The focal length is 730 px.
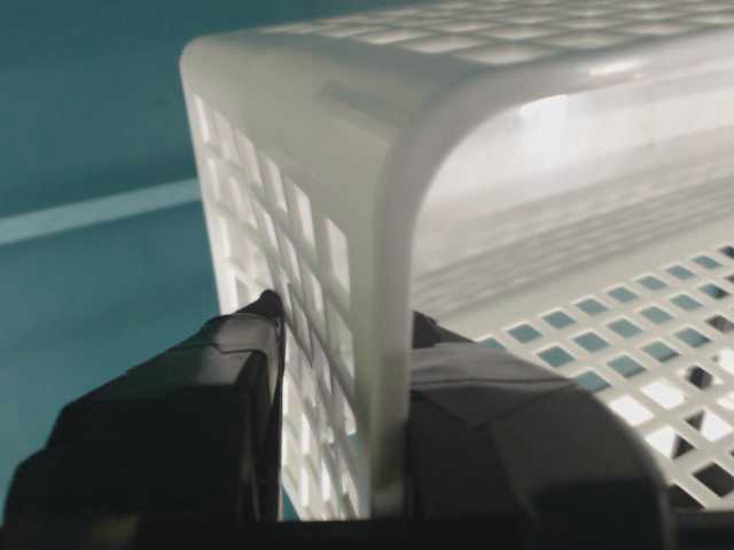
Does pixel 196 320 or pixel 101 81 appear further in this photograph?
pixel 196 320

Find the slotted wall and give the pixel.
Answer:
[391, 207]

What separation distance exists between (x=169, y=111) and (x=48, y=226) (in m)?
0.086

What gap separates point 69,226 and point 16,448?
13.3 cm

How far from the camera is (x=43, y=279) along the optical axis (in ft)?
1.270

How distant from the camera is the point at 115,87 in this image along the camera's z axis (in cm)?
36.7

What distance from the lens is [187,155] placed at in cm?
39.7

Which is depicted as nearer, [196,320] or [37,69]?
[37,69]

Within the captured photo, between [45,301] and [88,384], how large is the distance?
58 millimetres

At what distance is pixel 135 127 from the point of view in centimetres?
37.9

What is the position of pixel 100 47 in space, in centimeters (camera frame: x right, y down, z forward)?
(-12.4, -11.0, 35.7)

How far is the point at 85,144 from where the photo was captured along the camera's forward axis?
1.217 ft

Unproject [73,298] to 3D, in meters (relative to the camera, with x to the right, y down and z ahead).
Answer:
(-0.154, 0.015, 0.400)

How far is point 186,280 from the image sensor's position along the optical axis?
430 millimetres

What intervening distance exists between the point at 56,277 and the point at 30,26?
129mm

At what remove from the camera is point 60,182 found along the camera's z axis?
0.372 meters

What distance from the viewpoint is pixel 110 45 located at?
14.12 inches
